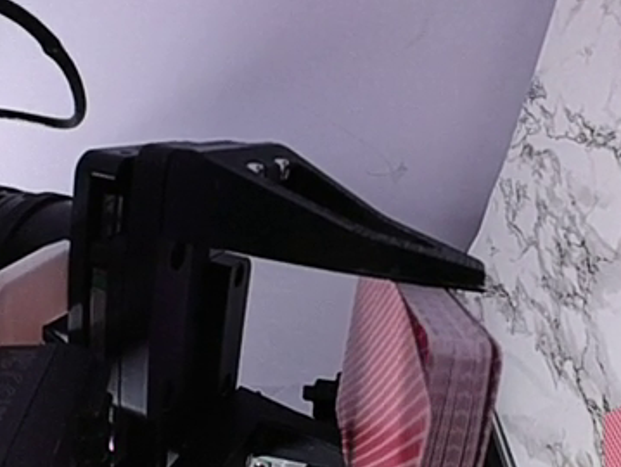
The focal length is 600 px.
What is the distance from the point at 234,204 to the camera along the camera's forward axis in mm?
135

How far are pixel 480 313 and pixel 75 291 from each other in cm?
44.0

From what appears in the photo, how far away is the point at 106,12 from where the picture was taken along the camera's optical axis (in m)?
0.522

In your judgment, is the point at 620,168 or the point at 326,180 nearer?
the point at 326,180

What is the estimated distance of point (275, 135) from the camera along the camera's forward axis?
58.5cm

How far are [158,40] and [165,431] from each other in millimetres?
457

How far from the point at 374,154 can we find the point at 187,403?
447 mm

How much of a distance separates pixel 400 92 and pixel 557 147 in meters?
0.178

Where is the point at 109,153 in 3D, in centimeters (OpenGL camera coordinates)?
(-4.9, 2.0, -14.1)

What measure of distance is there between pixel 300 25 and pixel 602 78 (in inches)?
10.87

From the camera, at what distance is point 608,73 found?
367 mm

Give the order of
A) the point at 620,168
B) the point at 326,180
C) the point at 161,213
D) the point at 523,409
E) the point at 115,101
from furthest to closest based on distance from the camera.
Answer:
the point at 115,101
the point at 523,409
the point at 620,168
the point at 326,180
the point at 161,213

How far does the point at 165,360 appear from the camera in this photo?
151 mm

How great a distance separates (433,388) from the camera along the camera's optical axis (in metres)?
0.104

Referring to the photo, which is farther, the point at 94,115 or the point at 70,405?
the point at 94,115

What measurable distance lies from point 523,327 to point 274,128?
0.993 ft

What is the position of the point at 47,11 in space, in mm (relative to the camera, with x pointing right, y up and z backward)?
(-258, 217, -519)

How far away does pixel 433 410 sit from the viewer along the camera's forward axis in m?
0.104

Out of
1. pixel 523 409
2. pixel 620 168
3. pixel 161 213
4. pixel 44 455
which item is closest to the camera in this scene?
pixel 44 455

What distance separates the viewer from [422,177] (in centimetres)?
60.0

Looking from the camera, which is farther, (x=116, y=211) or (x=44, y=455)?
(x=116, y=211)

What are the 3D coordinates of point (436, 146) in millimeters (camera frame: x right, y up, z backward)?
(125, 88, -582)

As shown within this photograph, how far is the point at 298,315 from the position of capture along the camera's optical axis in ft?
2.282
